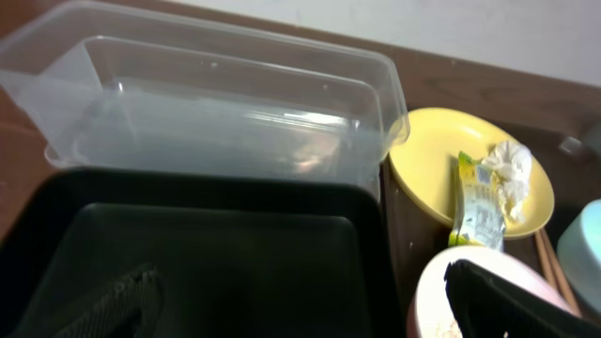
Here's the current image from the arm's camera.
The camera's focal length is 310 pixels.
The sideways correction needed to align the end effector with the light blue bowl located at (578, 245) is 25 cm right.
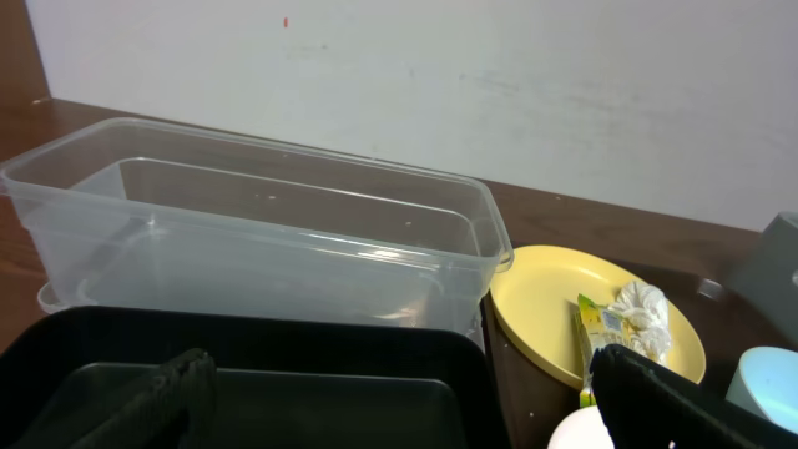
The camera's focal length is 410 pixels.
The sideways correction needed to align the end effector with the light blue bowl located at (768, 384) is 28 cm right.
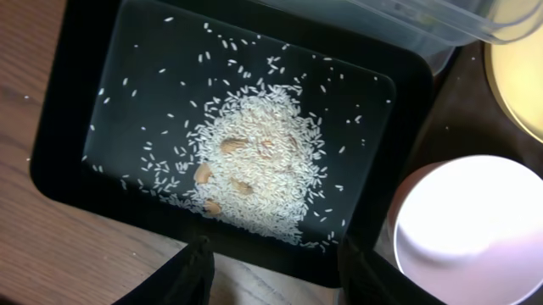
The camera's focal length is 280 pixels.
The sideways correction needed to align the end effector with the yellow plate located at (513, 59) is 20 cm right.
